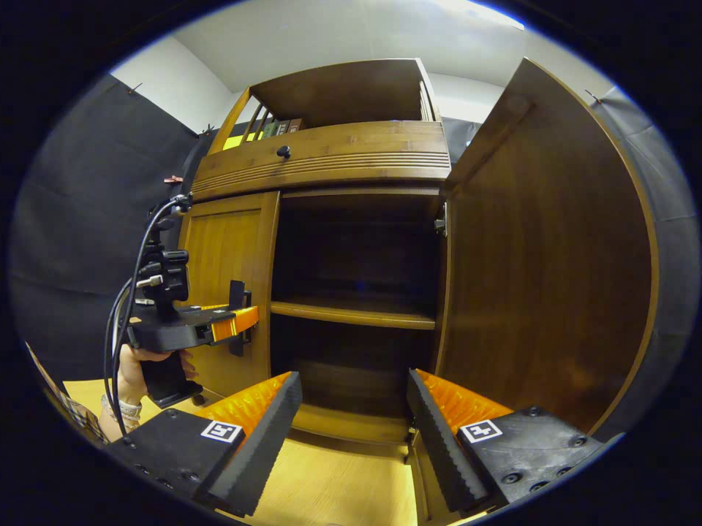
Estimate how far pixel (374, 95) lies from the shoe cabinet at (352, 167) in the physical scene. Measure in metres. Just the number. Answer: 0.570
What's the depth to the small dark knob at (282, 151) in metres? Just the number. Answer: 0.389
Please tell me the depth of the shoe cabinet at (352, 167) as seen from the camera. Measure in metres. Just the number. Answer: 0.368
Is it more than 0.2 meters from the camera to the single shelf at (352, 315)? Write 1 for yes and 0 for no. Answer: 1
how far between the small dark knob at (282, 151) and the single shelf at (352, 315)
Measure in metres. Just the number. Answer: 0.362
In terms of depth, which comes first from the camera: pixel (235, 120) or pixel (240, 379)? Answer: pixel (240, 379)
